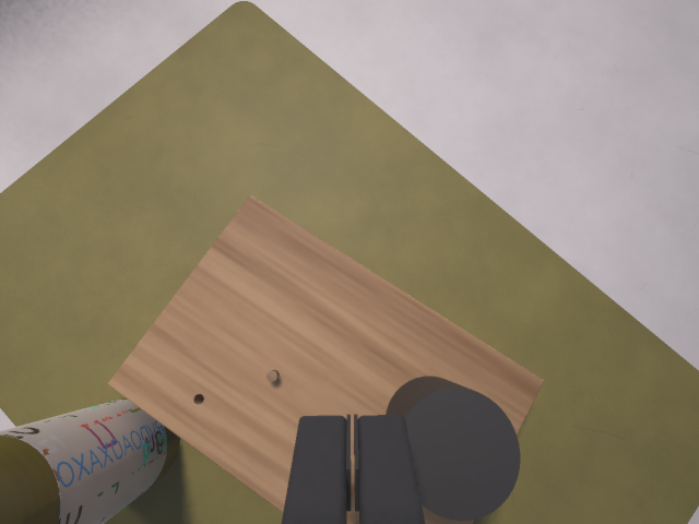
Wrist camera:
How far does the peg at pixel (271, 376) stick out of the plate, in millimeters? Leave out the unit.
7

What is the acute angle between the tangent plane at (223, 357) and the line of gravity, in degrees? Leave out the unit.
90

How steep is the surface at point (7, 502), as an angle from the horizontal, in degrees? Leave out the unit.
69

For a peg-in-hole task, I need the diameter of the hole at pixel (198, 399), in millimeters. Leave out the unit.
5

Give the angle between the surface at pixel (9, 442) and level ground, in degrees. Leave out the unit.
90

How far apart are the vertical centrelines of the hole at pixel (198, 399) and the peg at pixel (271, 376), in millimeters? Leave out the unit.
37

